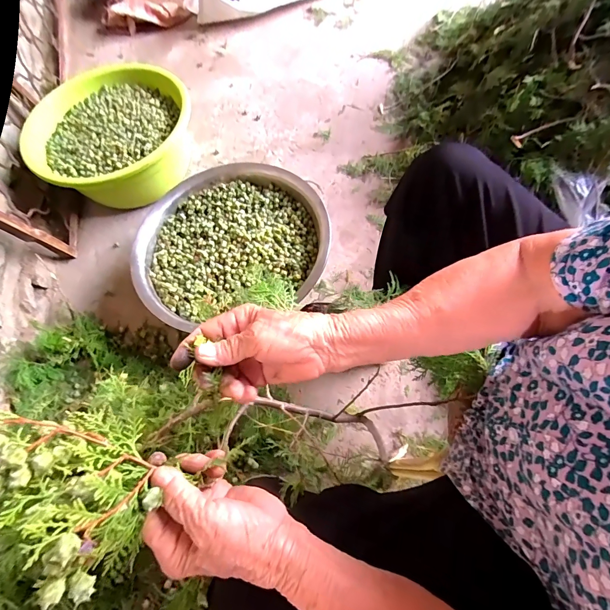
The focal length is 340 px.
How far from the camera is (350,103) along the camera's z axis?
1.075 m

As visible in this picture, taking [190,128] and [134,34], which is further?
[134,34]

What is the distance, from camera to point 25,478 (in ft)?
0.681

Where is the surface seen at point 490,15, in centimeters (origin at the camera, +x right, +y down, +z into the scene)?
(52.0, -81.2, 95.1)

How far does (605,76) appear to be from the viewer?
0.669 meters

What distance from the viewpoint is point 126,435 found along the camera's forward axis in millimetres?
257

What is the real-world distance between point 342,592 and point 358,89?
1.238 m

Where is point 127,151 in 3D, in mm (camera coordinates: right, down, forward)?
(-457, -396, 874)

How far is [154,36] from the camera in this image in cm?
127.9

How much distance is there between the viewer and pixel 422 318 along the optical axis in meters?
0.282

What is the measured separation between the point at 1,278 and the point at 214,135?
70.4cm

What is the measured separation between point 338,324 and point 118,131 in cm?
94.2

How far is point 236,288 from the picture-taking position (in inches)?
29.30

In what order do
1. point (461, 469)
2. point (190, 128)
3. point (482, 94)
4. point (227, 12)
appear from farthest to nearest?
point (227, 12), point (190, 128), point (482, 94), point (461, 469)

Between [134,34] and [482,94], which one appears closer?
[482,94]

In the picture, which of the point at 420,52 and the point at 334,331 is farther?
the point at 420,52

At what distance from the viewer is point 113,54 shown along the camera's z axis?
1274mm

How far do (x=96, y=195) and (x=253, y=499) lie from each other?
0.926 meters

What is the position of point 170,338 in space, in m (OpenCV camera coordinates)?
(-0.326, 0.082, 0.822)

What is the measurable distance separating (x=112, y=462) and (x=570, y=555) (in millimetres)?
311

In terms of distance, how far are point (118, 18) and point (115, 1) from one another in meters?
0.088

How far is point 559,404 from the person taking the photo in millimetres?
258

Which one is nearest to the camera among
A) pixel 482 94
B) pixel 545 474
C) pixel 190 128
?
pixel 545 474
